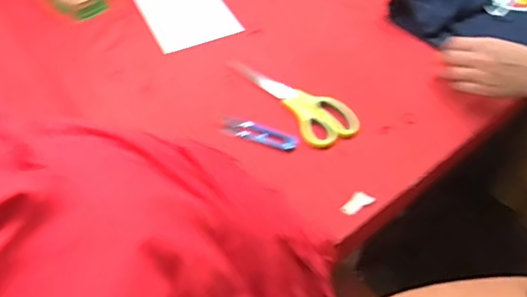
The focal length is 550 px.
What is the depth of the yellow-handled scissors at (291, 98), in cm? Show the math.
Opposite edges: (230, 67), (357, 116)
Real size parallel to the image plane ≈ 17.7 cm
Size in the image = √((357 − 230)² + (116 − 67)²) = 136 px
Depth = focal length × real size / size in the image = 550 × 17.7 / 136 = 71.6 cm
